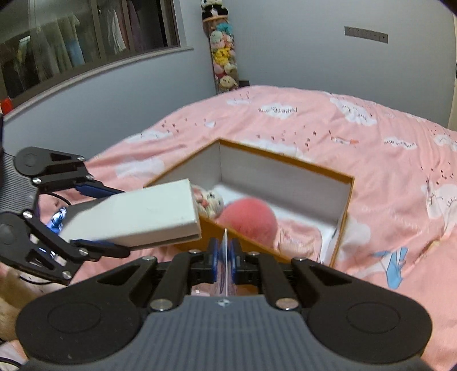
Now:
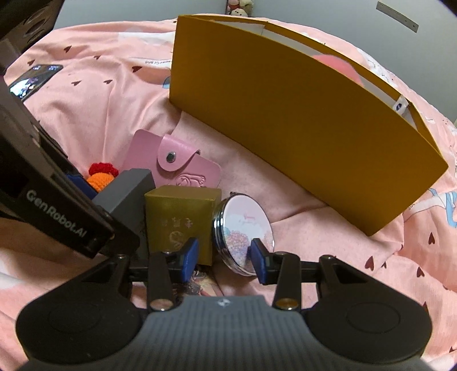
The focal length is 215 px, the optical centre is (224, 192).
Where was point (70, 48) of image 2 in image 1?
hidden
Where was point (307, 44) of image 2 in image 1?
[254, 154]
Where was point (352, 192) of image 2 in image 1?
hidden
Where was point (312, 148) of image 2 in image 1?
hidden
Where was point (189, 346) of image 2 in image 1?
on the gripper
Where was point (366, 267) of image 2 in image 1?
hidden
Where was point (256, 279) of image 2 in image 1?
hidden
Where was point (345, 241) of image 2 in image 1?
hidden
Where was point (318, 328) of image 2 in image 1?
on the gripper
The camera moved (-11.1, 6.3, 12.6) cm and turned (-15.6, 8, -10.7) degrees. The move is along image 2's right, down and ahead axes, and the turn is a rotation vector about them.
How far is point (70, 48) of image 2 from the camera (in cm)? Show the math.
Same point in image 1: hidden, so can't triangulate
Estimated depth ≈ 21.7 cm
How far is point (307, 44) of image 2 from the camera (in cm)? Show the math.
Same point in image 1: (254, 154)
Lens distortion: too large to triangulate
Estimated depth ≈ 27.4 cm
